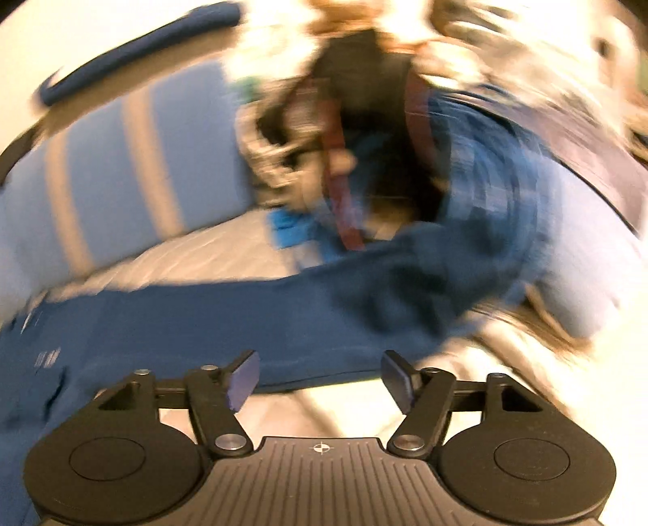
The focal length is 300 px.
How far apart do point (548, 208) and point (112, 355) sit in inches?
19.28

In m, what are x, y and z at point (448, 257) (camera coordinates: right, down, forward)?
(0.098, -0.020, 0.220)

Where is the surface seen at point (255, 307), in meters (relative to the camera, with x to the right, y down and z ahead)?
(-0.072, 0.026, 0.325)

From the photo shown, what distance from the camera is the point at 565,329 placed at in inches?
8.09

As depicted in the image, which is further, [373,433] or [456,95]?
[456,95]

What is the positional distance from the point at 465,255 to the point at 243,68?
2.092 feet

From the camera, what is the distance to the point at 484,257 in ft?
0.691

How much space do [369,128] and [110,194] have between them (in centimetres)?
47.2

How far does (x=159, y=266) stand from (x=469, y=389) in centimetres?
47.8

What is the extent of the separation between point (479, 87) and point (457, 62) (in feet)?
0.228

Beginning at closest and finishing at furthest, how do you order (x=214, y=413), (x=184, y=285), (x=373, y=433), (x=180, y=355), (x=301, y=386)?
1. (x=214, y=413)
2. (x=373, y=433)
3. (x=301, y=386)
4. (x=180, y=355)
5. (x=184, y=285)

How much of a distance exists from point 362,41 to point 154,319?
1.808 ft

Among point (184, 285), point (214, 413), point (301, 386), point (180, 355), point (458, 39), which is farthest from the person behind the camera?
point (458, 39)

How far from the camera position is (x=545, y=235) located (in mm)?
209

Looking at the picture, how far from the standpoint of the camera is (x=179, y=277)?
41.0 cm

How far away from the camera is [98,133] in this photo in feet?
1.372

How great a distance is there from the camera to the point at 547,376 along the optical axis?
20.2 centimetres

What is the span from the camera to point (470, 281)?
0.208 m

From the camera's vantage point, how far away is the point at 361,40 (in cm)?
40.7

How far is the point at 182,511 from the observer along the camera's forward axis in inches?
1.39

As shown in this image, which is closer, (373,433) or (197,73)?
(373,433)

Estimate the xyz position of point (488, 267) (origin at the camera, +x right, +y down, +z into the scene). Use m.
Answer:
(0.127, -0.012, 0.208)

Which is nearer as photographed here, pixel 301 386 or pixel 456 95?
pixel 301 386
